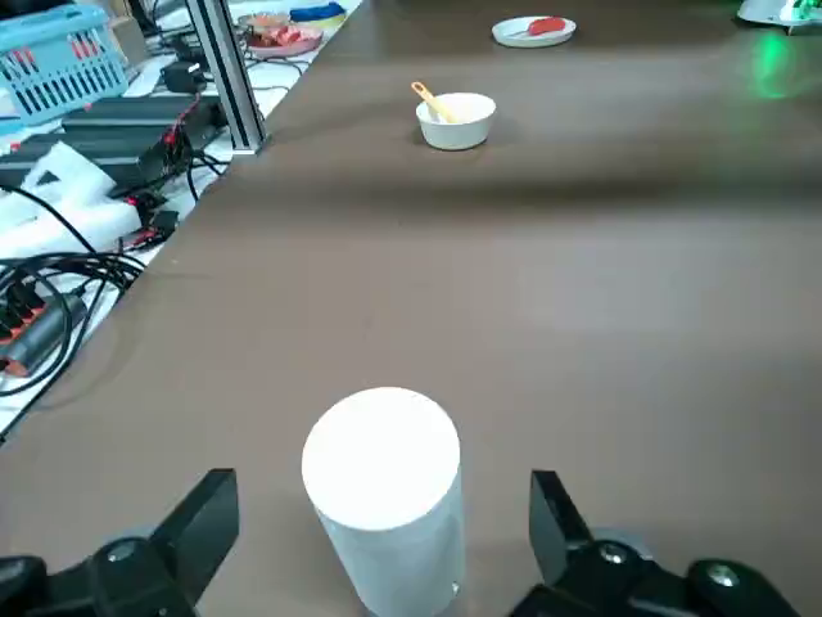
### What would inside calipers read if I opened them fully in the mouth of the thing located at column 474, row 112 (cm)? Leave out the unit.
10.3

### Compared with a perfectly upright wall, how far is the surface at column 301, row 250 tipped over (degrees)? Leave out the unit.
90

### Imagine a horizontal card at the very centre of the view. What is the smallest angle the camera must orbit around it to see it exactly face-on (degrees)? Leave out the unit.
47

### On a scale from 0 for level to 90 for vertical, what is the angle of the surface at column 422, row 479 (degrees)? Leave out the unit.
4

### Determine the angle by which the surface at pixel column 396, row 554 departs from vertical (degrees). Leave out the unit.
0

